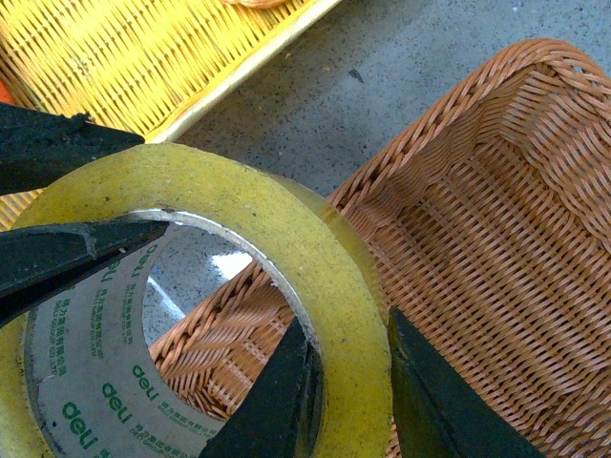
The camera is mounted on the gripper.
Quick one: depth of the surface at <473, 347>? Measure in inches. 10.1 in
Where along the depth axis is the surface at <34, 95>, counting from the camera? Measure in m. 0.279 m
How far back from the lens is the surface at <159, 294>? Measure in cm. 28.1 cm
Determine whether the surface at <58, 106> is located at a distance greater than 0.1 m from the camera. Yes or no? yes
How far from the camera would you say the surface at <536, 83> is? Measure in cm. 21.2 cm
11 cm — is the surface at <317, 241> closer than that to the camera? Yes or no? yes
